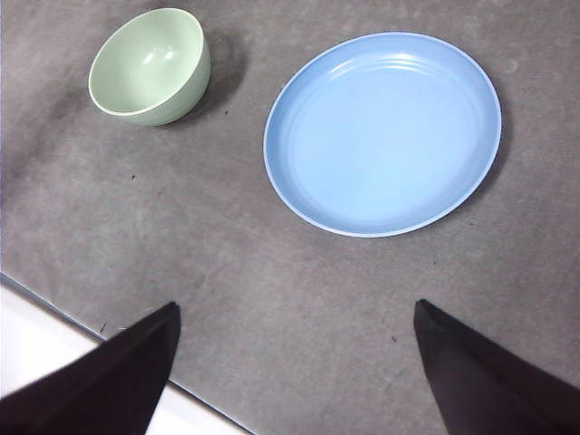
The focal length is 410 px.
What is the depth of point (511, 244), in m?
0.311
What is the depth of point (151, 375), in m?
0.103
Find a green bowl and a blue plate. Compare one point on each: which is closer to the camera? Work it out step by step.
Green bowl: at (149, 70), depth ≈ 47.3 cm
Blue plate: at (381, 136), depth ≈ 37.4 cm
Compare the depths: 37.4 < 47.3
Closer to the camera: blue plate
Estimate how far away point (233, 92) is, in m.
0.447
